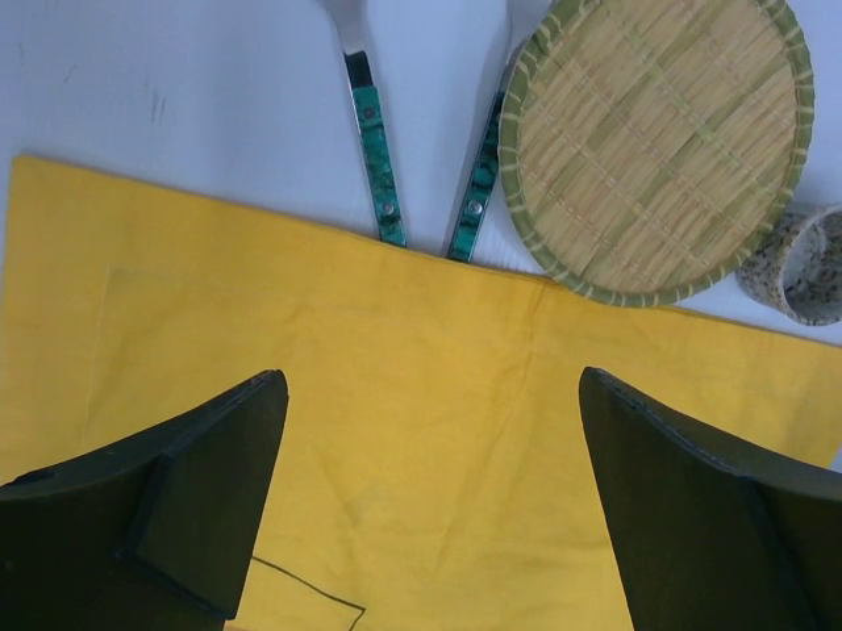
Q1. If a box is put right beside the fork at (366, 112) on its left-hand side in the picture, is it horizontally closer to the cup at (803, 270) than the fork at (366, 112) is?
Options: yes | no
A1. no

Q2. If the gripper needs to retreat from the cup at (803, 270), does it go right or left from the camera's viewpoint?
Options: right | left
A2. left

